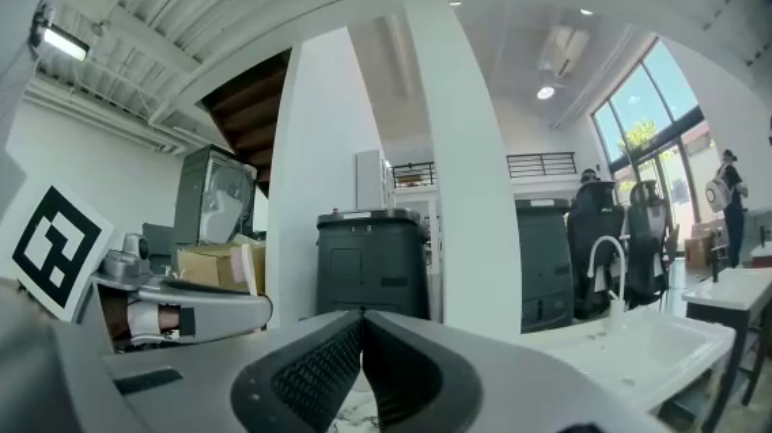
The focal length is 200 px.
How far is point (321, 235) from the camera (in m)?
1.025
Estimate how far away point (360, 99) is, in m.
2.632
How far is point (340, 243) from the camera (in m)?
0.972
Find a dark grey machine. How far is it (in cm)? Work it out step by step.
Pixel: (373, 253)
Endpoints: (318, 264), (426, 264)
Span in pixels = 426 - 318 = 108 px
True span ≈ 51.4 cm
Depth = focal length × true span / span in pixels = 200 × 51.4 / 108 = 95.2 cm
